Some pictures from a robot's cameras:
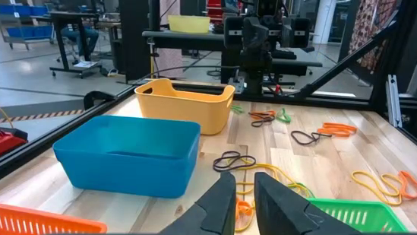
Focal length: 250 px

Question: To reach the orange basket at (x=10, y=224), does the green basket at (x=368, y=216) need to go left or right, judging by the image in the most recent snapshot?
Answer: Left

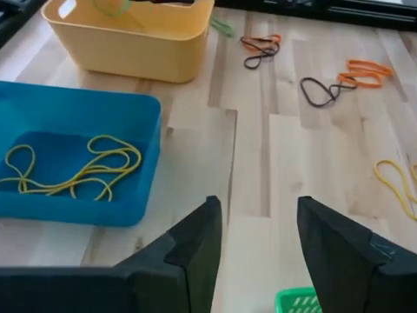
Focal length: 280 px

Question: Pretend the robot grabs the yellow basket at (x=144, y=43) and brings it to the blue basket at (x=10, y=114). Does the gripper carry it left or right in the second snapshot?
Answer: Left

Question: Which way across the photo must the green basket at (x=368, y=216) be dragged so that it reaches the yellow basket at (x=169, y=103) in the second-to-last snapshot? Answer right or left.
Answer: Left

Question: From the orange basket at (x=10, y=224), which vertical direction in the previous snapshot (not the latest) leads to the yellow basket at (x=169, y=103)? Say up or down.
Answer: Up

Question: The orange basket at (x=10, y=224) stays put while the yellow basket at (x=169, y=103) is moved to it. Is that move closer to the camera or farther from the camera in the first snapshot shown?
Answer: Closer

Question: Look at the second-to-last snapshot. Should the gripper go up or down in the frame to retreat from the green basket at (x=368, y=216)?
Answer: Up

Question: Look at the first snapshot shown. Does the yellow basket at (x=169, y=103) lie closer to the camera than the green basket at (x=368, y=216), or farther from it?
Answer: Farther

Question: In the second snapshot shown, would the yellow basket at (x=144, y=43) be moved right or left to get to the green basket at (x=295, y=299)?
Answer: Right

